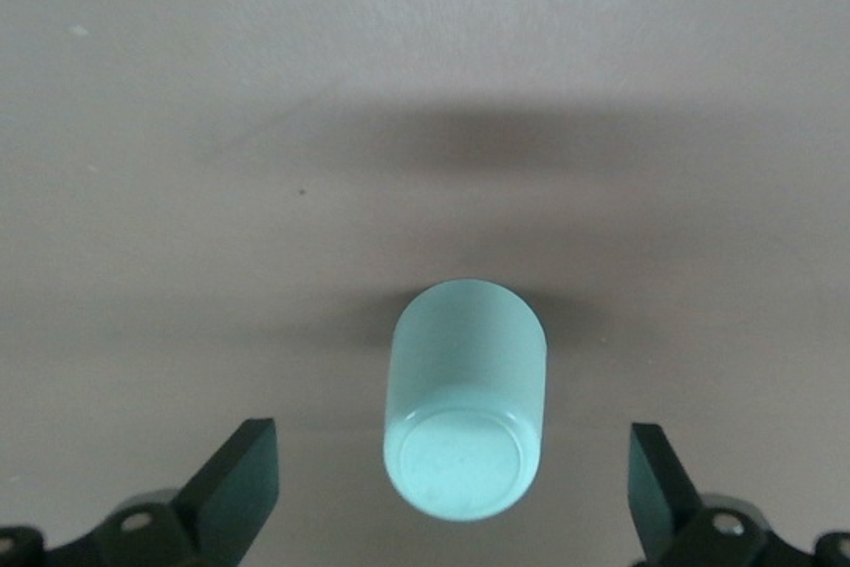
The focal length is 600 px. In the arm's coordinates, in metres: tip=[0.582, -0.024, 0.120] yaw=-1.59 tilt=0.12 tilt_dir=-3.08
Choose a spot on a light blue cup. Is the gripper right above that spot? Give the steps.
Light blue cup: at (469, 344)
Spot straight below the gripper: (469, 303)
Error right in the picture ~ 0.000 m
Error up in the picture ~ -0.007 m
Picture right, in the arm's axes = (cos(yaw), sin(yaw)) = (cos(-1.59), sin(-1.59)) = (-0.019, -1.000)
Picture up, in the arm's axes = (-sin(yaw), cos(yaw)) = (1.000, -0.019)
Move = error right * picture right + error up * picture up = 0.000 * (-0.019, -1.000) + (-0.007) * (1.000, -0.019) = (-0.007, 0.000) m
New position = tip + move = (0.582, -0.024) + (-0.007, 0.000) = (0.575, -0.024) m
Distance to move = sqrt((-0.007)**2 + 0.000**2) = 0.007 m
Lined up (within 0.02 m)? 0.007 < 0.02, so yes
